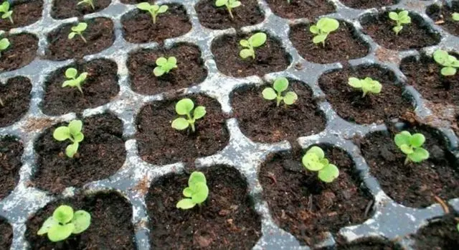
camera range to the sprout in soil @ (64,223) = 23.3cm
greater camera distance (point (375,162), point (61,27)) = point (61,27)
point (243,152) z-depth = 25.9cm
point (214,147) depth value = 26.6cm
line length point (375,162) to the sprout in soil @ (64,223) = 11.9cm
